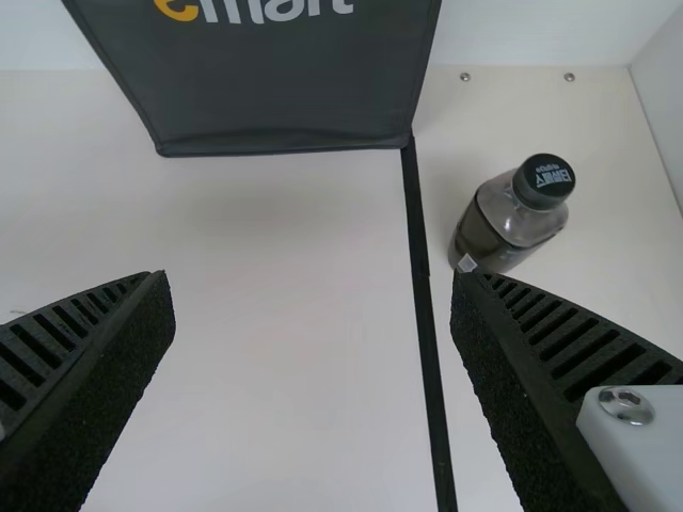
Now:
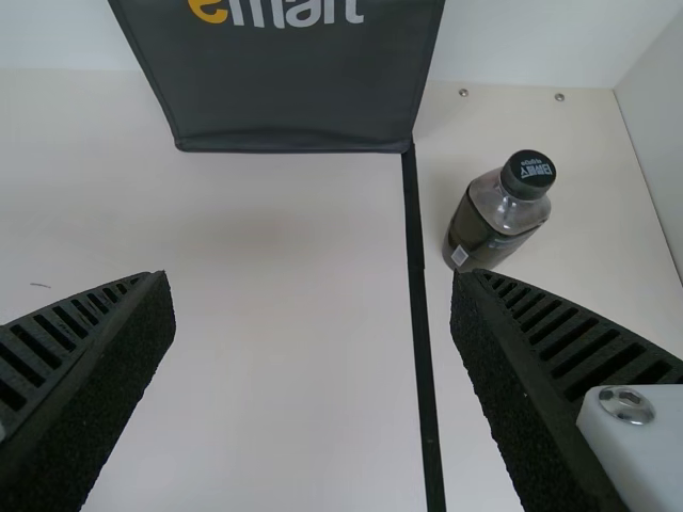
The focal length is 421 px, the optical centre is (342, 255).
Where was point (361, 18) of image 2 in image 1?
[350, 8]
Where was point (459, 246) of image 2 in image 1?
[467, 254]
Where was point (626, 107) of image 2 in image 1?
[643, 85]
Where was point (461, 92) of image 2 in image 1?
[463, 76]
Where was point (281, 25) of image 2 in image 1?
[259, 20]
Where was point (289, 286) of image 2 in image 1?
[286, 301]
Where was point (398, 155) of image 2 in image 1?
[397, 150]
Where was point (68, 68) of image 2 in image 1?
[37, 69]
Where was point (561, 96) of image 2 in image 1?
[571, 76]
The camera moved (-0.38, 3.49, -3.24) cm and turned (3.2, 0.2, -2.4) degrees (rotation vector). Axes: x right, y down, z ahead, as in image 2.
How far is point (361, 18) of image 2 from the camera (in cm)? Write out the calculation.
Match in image 1: (350, 8)
Lens distortion: small
Without the rotation = (350, 8) rotated by (-3.2, -0.2, 2.4) degrees = (358, 39)
Shift in y = 39 - 18 = 21 px
Pixels from centre = 39 - 255 = -216 px
Depth = (focal length * move down - pixels from centre * move ahead) / shift = (421 * 3.49 - (-216) * (-3.24)) / 21 = (1469.29 - 699.84) / 21 = 769.45 / 21 = 36.6 cm
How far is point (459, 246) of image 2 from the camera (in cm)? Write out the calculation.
Match in image 1: (467, 254)
Lens distortion: small
Without the rotation = (467, 254) rotated by (-3.2, -0.2, 2.4) degrees = (465, 283)
Shift in y = 283 - 246 = 37 px
Pixels from centre = 283 - 255 = 28 px
Depth = (focal length * move down - pixels from centre * move ahead) / shift = (421 * 3.49 - 28 * (-3.24)) / 37 = (1469.29 - (-90.72)) / 37 = 1560.01 / 37 = 42.2 cm
